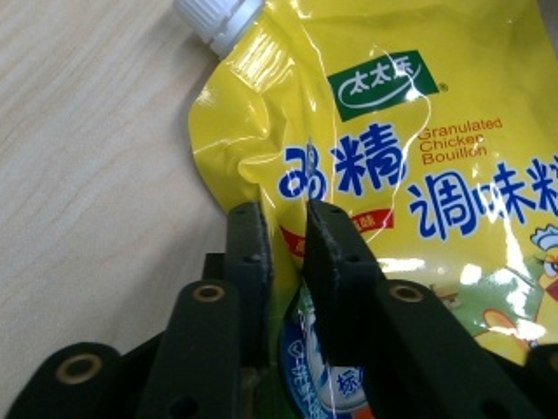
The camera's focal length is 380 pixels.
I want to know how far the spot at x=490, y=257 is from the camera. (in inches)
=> Close to 4.5 in.
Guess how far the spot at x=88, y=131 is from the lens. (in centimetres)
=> The spot at x=88, y=131 sits about 11.1 cm away.
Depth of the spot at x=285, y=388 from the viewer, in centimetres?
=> It's 8.0 cm away.
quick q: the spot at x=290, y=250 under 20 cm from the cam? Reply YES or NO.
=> YES
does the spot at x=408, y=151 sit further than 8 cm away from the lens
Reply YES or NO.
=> YES
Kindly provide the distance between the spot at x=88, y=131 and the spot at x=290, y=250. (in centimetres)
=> Roughly 7.2 cm in a straight line.
